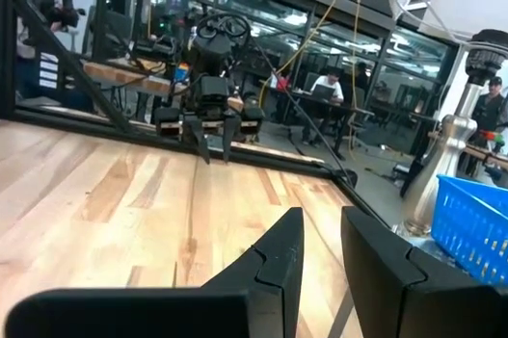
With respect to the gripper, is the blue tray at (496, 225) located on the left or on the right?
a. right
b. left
a. right

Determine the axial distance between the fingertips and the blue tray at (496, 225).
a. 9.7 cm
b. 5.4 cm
a. 9.7 cm

